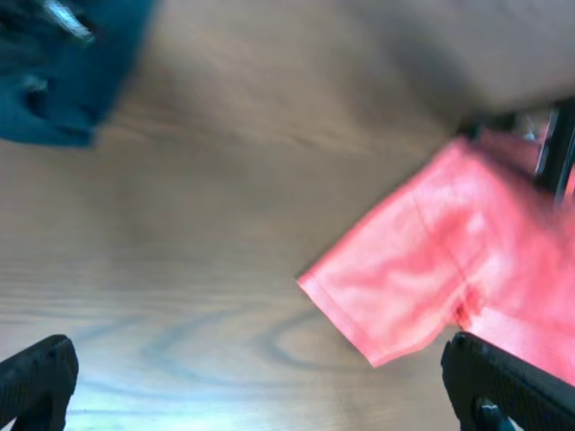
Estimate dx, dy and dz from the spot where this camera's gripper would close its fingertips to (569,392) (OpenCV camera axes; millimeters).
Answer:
(54, -4, -28)

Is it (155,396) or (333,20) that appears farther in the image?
(333,20)

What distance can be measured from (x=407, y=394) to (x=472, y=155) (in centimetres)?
32.5

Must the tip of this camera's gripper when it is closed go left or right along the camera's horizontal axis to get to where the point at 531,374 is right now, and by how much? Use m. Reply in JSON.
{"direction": "right", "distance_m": 0.052}

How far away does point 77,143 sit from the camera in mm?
362

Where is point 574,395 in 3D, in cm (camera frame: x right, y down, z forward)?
(4.7, 3.0, 6.6)

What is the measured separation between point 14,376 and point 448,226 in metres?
0.514

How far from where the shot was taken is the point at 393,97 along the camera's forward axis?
530 mm

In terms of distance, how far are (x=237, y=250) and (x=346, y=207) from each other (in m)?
0.144

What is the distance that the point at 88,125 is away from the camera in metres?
0.328

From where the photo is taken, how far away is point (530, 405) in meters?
0.070

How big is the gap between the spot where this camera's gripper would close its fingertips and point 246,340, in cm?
31.4

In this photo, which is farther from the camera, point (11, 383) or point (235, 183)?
point (235, 183)

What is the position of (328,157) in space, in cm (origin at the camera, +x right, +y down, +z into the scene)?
(4.9, -7.0, 47.4)

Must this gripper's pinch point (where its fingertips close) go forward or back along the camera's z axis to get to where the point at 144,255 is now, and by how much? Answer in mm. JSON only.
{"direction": "forward", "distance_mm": 279}

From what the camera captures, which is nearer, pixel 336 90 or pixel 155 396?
pixel 155 396

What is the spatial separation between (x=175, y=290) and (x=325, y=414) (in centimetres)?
20.3

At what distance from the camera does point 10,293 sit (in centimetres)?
32.5

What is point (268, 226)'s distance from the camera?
0.428 m

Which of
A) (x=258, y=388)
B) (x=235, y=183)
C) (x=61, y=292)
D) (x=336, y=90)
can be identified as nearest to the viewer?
(x=61, y=292)

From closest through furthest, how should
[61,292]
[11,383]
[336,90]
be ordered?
[11,383] → [61,292] → [336,90]

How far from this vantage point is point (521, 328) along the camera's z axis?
52.2 centimetres

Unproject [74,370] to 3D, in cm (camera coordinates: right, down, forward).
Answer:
(-5.3, 3.9, 9.3)

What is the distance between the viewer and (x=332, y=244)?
451 millimetres

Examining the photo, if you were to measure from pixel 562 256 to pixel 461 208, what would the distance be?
0.169 meters

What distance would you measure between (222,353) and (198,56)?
0.327 m

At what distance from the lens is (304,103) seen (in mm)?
478
